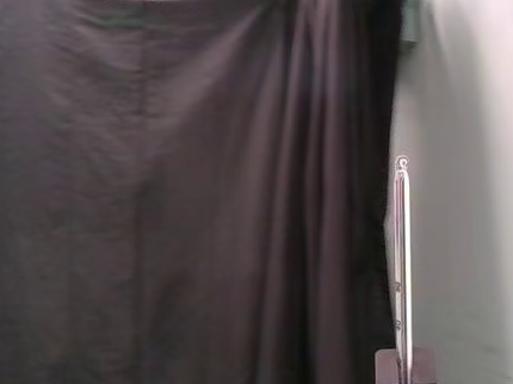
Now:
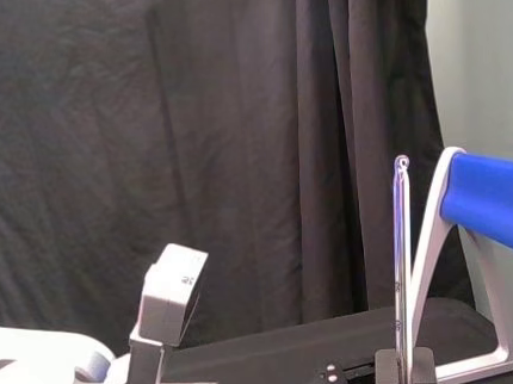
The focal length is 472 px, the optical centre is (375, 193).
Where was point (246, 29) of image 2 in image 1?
[227, 209]
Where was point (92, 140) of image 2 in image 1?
[58, 297]
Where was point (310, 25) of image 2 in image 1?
[287, 218]
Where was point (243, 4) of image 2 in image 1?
[228, 188]
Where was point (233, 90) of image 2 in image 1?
[206, 261]
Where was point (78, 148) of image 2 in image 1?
[42, 304]
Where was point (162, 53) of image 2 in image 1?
[146, 222]
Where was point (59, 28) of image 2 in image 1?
[53, 192]
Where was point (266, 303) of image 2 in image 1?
out of view
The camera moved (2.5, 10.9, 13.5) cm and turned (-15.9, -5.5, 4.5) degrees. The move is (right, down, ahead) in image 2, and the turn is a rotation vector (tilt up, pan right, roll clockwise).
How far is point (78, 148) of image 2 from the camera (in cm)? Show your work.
Same point in image 1: (42, 304)
Lens distortion: too large to triangulate
Depth ≈ 115.8 cm
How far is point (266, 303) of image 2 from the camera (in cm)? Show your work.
Same point in image 1: out of view, so can't triangulate
Depth ≈ 114.8 cm
